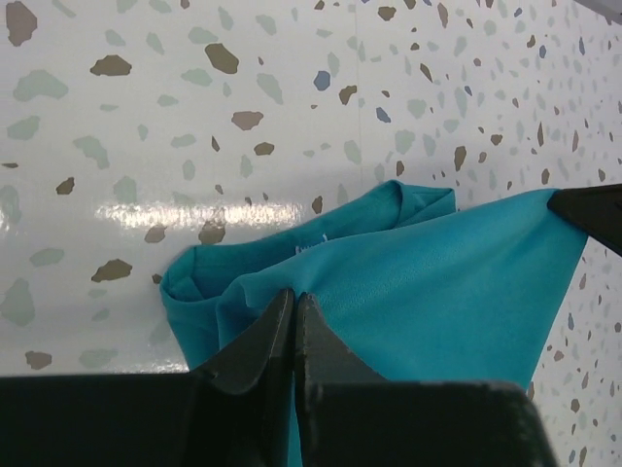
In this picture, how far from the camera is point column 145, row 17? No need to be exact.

0.21m.

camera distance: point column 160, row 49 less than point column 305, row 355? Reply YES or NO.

NO.

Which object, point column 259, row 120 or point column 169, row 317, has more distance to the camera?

Point column 259, row 120.

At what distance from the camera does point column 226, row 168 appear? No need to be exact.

0.23m.

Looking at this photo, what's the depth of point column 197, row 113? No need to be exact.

0.22m.

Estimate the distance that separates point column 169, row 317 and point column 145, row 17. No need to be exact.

0.16m.

